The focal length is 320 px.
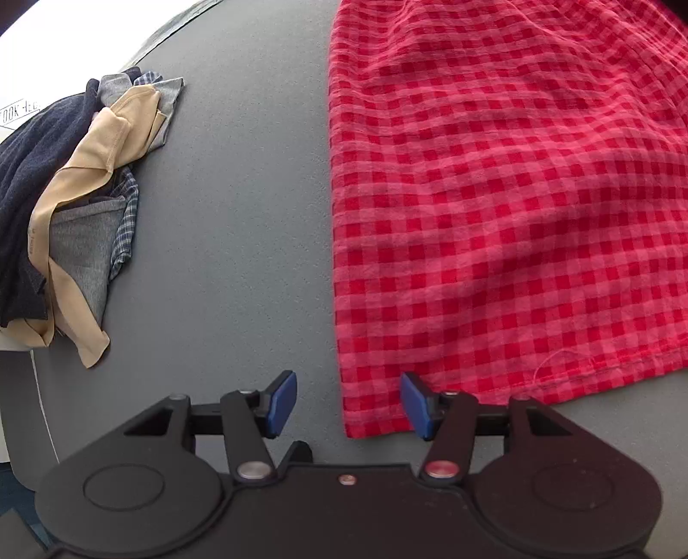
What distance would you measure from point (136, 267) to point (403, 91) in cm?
26.0

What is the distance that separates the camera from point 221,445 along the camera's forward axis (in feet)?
0.631

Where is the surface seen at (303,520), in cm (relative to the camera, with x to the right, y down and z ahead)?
(-0.8, 3.7, 4.3)

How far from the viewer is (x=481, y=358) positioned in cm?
14.6

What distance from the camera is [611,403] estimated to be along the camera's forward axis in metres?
0.122

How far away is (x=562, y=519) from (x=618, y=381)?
0.402 ft

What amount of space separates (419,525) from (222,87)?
333mm

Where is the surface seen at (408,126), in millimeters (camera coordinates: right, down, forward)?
(34, -103, 170)

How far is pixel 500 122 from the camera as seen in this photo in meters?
0.152

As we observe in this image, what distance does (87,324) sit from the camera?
0.779 ft

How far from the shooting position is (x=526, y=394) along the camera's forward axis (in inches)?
5.19

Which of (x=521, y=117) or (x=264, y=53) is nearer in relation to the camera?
(x=521, y=117)

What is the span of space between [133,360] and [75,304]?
0.314ft

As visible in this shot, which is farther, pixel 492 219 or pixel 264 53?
pixel 264 53

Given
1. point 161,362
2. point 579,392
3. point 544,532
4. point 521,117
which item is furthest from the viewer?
point 161,362

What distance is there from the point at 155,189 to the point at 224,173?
91mm

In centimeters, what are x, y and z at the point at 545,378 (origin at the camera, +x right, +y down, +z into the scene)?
(9.3, 3.9, 13.0)

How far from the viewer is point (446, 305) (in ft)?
0.483

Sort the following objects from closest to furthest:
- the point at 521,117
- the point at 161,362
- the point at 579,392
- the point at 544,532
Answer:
the point at 544,532
the point at 579,392
the point at 521,117
the point at 161,362

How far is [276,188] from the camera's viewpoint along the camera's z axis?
198mm

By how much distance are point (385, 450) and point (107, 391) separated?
280 mm

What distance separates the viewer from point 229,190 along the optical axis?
0.696ft

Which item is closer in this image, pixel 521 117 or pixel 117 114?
pixel 521 117
